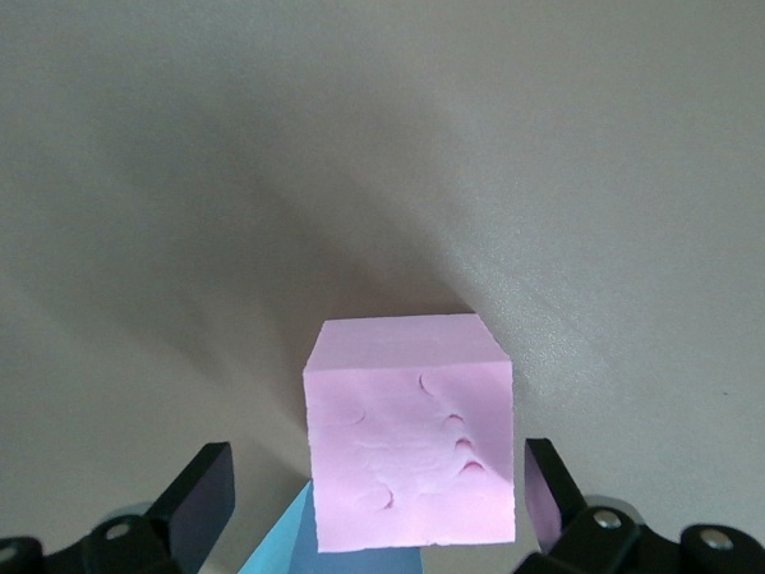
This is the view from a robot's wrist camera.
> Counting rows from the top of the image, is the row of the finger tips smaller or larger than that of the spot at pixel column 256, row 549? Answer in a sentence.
The row number is smaller for the finger tips.
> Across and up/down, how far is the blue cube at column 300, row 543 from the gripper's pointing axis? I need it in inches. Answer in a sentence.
The sideways and vertical offset from the gripper's axis to the blue cube at column 300, row 543 is 1.2 in left and 1.6 in down.
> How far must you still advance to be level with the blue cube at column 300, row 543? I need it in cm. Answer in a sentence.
Moving straight along its axis, the tool tip reaches the level of the blue cube at column 300, row 543 after 0.9 cm.
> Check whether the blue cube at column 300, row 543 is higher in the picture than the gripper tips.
No.
